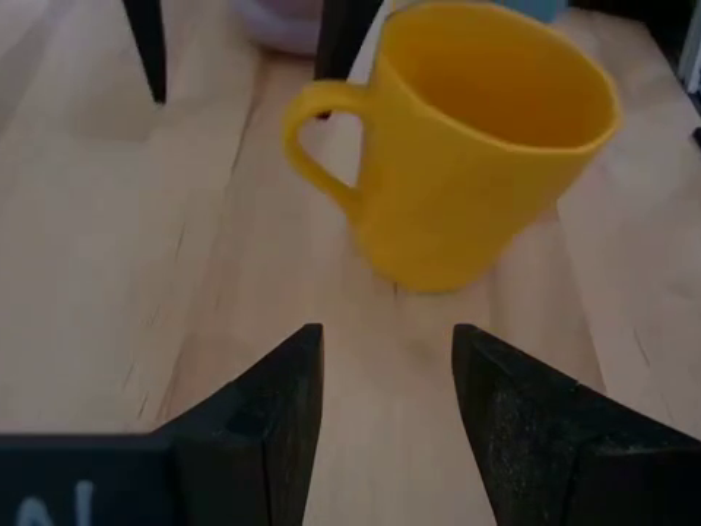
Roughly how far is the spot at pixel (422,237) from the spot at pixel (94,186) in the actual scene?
15.8 centimeters.
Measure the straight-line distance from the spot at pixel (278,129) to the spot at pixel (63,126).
11.1 centimeters.
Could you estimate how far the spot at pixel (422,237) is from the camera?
18.9 centimeters.
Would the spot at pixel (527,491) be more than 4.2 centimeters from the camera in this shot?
Yes.
